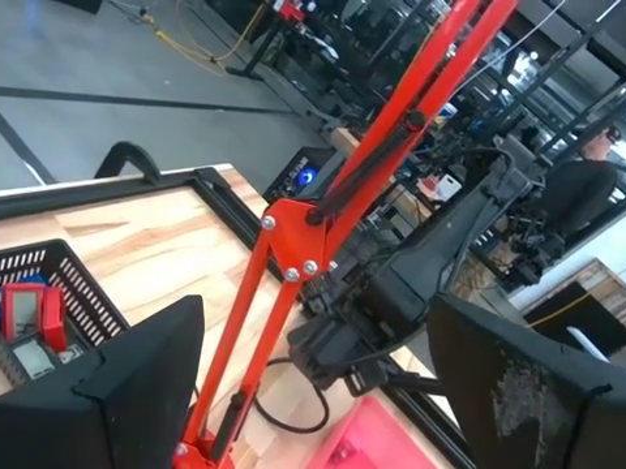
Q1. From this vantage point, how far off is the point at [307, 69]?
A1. The camera is separated from the point at [307, 69] by 472.0cm.

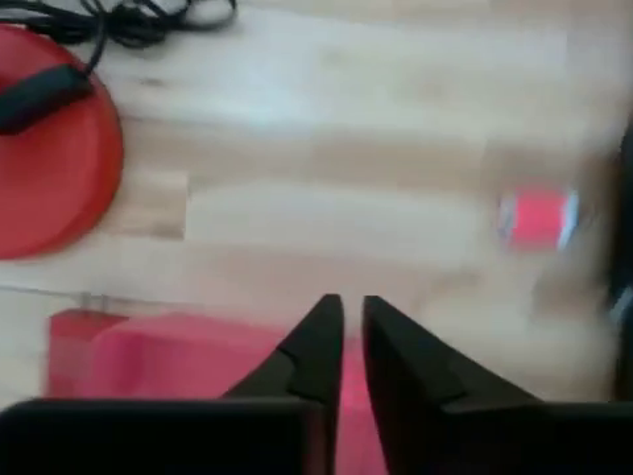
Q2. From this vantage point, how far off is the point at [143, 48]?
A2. The camera is separated from the point at [143, 48] by 27.8cm.

